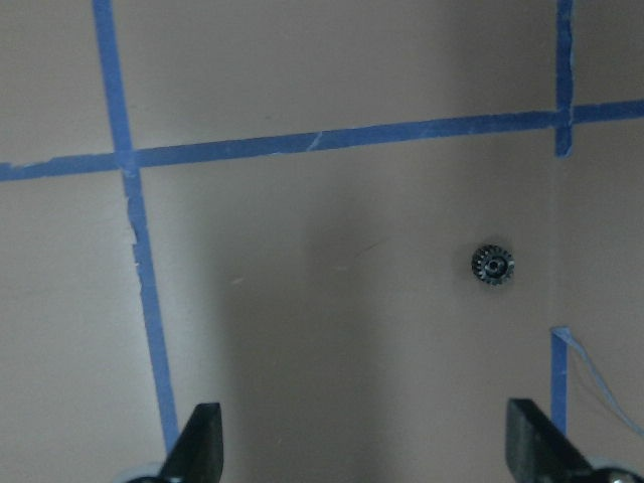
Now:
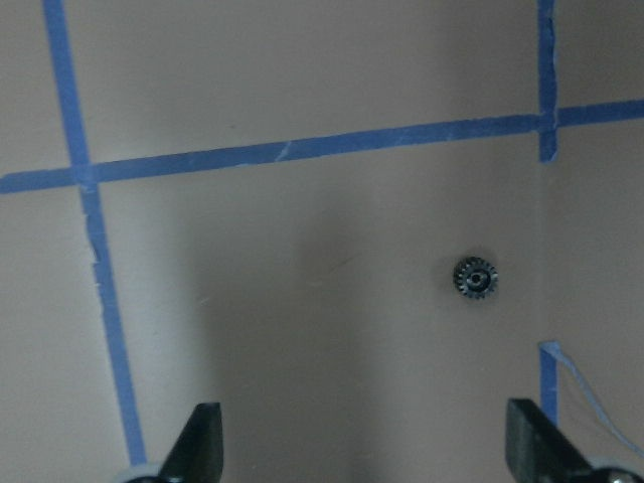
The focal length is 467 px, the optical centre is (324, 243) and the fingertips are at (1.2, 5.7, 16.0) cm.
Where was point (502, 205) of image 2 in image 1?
[519, 197]
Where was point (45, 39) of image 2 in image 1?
[94, 32]
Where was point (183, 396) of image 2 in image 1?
[214, 373]
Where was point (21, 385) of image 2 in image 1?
[64, 359]
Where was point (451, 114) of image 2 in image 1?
[473, 109]
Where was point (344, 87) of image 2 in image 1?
[373, 82]
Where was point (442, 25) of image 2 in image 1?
[465, 26]
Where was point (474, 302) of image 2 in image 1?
[491, 288]
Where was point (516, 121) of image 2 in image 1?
[533, 117]
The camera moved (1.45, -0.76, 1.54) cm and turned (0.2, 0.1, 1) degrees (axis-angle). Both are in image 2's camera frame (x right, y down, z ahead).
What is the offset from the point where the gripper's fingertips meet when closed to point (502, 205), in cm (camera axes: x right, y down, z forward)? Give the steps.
Match in image 1: (519, 197)
Lens distortion: small
Corrected for the turn = (519, 197) rotated by (-0.2, -0.1, -1) degrees = (517, 195)
Disparity in x = 517 − 502 = 15 px
Pixels from centre = 517 − 324 = 193 px
Depth = (focal length × move right − pixels from centre × move ahead) ÷ disparity = (467 × 1.45 − 193 × 1.54) ÷ 15 = (677.15 − 297.22) ÷ 15 = 379.93 ÷ 15 = 25.3 cm
Right of the camera = (x − centre x) × depth ÷ focal length = (502 − 324) × 25.3 ÷ 467 = 9.6 cm
Down from the camera = (y − centre y) × depth ÷ focal length = (205 − 243) × 25.3 ÷ 467 = -2.1 cm
From the fingertips = (right, down, depth) − fingertips = (9.6, -2.1, 25.3) − (1.2, 5.7, 16.0) = (8.4, -7.8, 9.3) cm
Between the fingers? no
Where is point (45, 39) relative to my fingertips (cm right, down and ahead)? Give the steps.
Match in image 1: (94, 32)
Lens distortion: small
Corrected for the turn = (94, 32) rotated by (-0.2, -0.1, -1) degrees = (90, 38)
Disparity in x = 90 − 45 = 45 px
Pixels from centre = 90 − 324 = -234 px
Depth = (focal length × move right − pixels from centre × move ahead) ÷ disparity = (467 × 1.45 − (-234) × 1.54) ÷ 45 = (677.15 − (-360.36)) ÷ 45 = 1037.51 ÷ 45 = 23.1 cm
Right of the camera = (x − centre x) × depth ÷ focal length = (45 − 324) × 23.1 ÷ 467 = -13.8 cm
Down from the camera = (y − centre y) × depth ÷ focal length = (39 − 243) × 23.1 ÷ 467 = -10.1 cm
From the fingertips = (right, down, depth) − fingertips = (-13.8, -10.1, 23.1) − (1.2, 5.7, 16.0) = (-15.0, -15.8, 7.1) cm
Between the fingers? no
